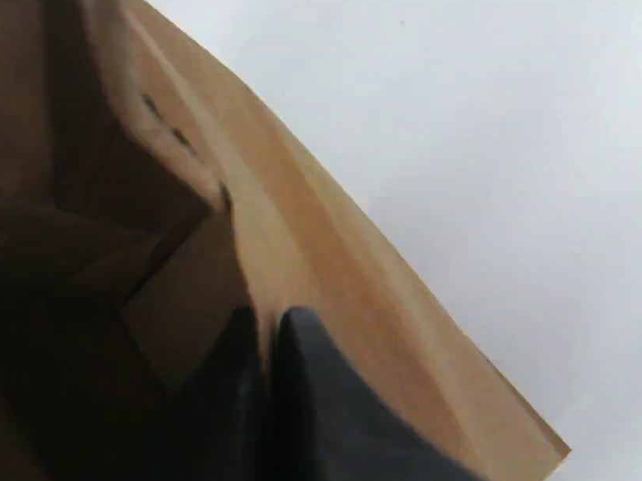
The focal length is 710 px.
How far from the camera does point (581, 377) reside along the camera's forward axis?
0.353 metres

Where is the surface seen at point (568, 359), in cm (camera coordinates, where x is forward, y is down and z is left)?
(35.6, 5.6, -11.8)

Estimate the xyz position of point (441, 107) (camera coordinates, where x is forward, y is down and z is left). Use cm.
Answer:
(41.1, -7.6, -6.9)

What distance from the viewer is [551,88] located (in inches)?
15.33

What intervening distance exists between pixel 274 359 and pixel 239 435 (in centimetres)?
2.7

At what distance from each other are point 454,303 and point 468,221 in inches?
1.76

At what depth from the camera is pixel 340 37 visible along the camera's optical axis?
17.67 inches

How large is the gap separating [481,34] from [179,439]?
0.380m

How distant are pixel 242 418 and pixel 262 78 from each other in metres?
0.404

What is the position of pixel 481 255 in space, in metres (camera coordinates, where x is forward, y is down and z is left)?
(0.383, 0.008, -0.084)

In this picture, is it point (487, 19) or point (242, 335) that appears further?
point (487, 19)

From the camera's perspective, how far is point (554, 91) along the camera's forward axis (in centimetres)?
38.8

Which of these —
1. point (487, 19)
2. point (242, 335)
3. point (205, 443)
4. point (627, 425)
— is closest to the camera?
point (205, 443)

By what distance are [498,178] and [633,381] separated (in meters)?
0.117

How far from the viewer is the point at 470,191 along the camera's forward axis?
0.393m

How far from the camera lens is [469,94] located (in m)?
0.406

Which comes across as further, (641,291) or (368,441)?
(641,291)

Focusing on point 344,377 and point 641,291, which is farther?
point 641,291

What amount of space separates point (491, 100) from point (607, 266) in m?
0.108

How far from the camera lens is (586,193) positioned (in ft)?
1.213

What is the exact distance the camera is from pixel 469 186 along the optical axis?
39.4cm

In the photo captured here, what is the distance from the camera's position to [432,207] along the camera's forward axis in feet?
1.311

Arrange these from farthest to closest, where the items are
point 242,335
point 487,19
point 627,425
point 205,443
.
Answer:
1. point 487,19
2. point 627,425
3. point 242,335
4. point 205,443
